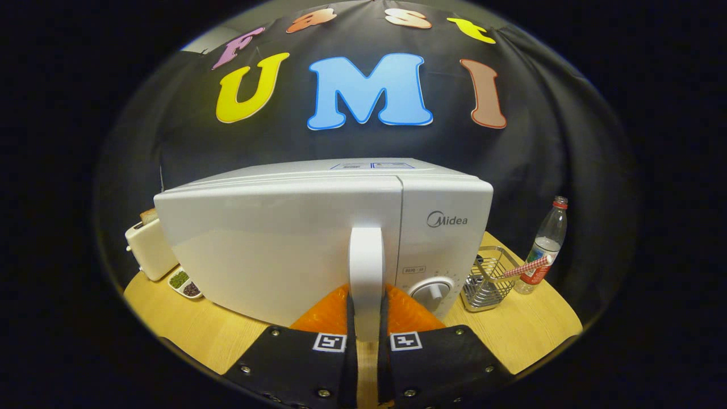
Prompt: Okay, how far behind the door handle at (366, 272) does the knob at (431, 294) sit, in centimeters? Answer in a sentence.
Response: That's about 3.0 centimeters.

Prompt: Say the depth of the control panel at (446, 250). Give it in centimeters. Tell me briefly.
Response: Roughly 12.5 centimeters.

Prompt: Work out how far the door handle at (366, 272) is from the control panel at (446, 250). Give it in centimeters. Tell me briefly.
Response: About 6.2 centimeters apart.

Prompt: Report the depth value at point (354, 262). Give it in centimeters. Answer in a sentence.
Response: Point (354, 262) sits about 10.4 centimeters away.

